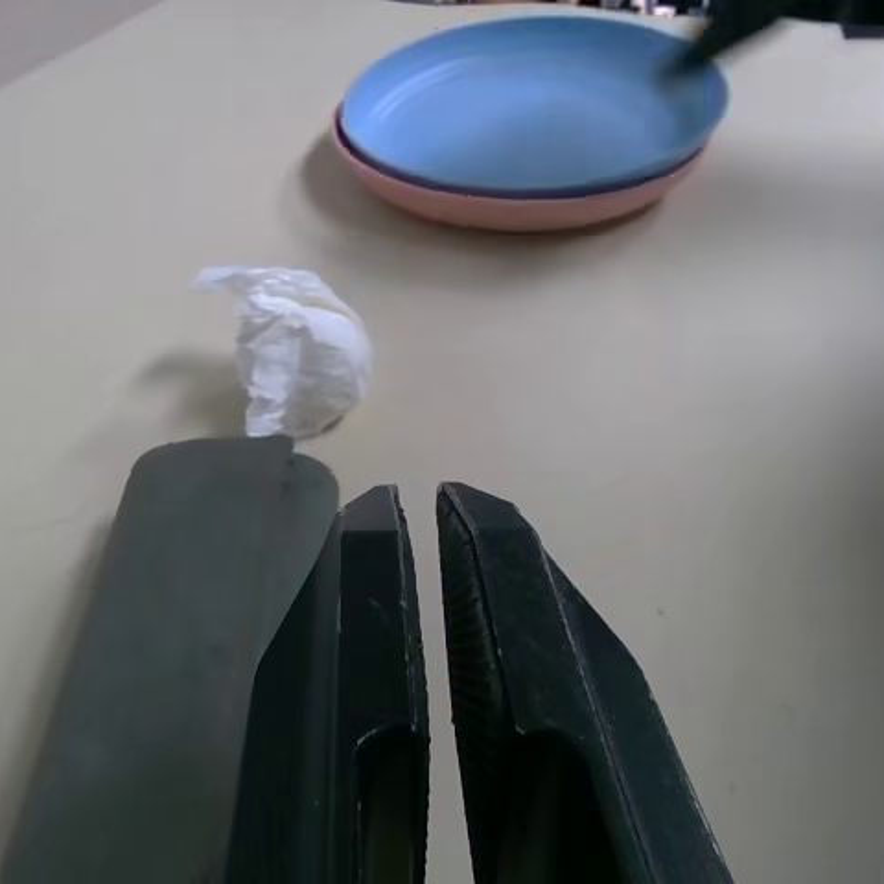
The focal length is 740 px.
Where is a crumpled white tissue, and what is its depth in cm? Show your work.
Position in the image: (291, 348)
Edge pixels: (271, 268), (322, 434)
Span in pixels = sqrt((322 - 271)^2 + (434 - 268)^2) = 174 px
Physical span ≈ 5.7 cm
Depth = focal length * physical span / span in pixels = 740 * 5.7 / 174 = 24.2 cm
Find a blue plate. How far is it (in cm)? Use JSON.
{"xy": [535, 102], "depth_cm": 39.5}
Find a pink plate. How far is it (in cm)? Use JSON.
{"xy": [498, 201], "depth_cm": 30.7}
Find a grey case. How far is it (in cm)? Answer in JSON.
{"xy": [175, 625], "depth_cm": 16.9}
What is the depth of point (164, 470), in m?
0.202
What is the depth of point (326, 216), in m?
0.345
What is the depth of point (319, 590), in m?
0.072
